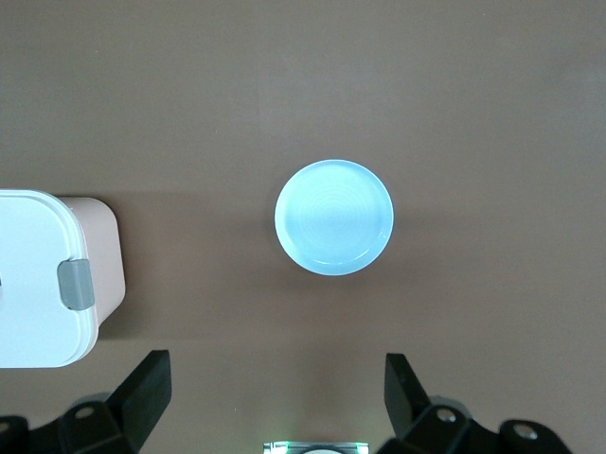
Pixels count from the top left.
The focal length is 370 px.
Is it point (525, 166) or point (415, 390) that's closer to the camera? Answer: point (415, 390)
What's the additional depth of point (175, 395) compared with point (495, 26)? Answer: 141 mm
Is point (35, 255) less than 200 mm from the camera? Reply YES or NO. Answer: NO
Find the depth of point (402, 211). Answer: 581 mm
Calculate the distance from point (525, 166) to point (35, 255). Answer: 695 mm
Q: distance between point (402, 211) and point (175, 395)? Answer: 518 mm
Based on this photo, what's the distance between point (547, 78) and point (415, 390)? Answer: 591 mm
